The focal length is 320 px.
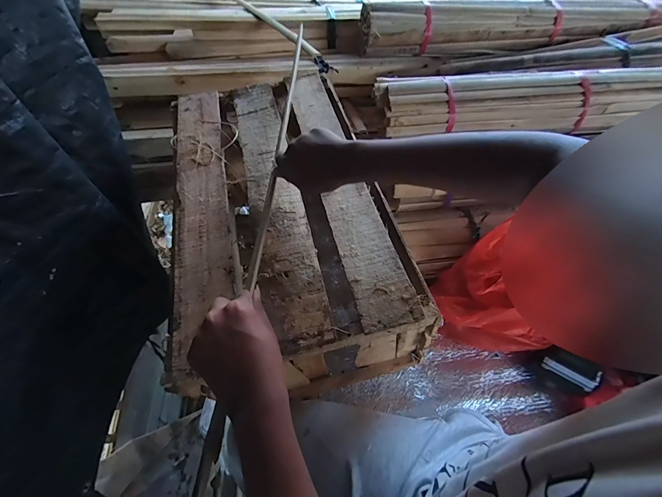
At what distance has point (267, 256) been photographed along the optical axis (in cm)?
44.9

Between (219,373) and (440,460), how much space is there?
0.370 m

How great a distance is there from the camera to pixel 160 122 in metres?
0.928

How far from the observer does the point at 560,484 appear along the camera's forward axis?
0.753ft

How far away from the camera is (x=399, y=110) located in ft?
2.268

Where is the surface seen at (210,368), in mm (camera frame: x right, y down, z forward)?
(-115, 114, 302)

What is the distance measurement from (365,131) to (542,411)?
2.538ft

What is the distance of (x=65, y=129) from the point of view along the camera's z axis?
565 millimetres

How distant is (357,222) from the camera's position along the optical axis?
0.482 metres

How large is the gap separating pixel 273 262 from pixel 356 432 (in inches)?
12.45

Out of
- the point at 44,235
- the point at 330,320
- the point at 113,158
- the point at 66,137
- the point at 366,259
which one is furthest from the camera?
the point at 113,158

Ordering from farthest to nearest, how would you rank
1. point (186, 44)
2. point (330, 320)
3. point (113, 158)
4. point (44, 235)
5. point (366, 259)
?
1. point (186, 44)
2. point (113, 158)
3. point (44, 235)
4. point (366, 259)
5. point (330, 320)

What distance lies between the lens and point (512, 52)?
90.6cm

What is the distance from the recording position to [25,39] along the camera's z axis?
489 millimetres

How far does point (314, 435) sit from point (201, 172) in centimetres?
49.0

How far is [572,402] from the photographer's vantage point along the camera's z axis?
67.6 centimetres

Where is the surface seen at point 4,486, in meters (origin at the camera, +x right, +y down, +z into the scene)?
(-0.492, 0.358, 0.477)

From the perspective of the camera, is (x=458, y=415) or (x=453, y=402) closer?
(x=458, y=415)

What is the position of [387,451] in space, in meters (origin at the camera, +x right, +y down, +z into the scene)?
(0.087, 0.311, 0.487)

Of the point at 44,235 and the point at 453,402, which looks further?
the point at 453,402

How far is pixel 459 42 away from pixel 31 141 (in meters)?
1.012

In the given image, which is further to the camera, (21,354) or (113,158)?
(113,158)

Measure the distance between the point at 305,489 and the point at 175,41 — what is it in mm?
1185
